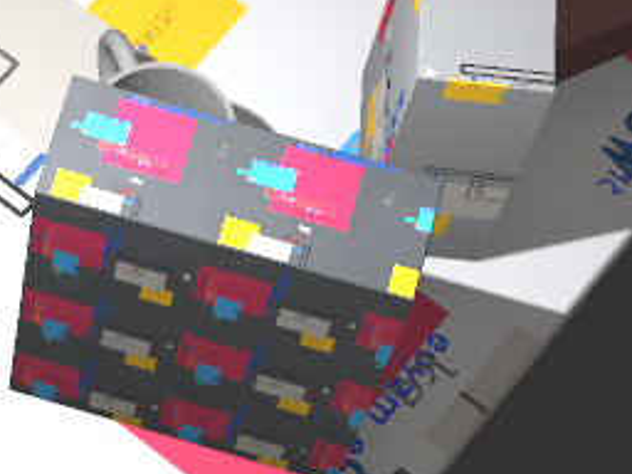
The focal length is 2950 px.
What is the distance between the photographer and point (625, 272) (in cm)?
237.9

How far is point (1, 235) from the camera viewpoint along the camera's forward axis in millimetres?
1420

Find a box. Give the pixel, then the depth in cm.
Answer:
(465, 55), 129.8 cm

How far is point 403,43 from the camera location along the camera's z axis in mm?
1347

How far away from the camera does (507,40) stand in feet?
4.277

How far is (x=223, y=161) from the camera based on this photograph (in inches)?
47.90

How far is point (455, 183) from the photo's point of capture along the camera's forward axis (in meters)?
1.378

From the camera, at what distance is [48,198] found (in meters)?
1.201

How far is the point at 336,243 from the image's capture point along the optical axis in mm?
1208
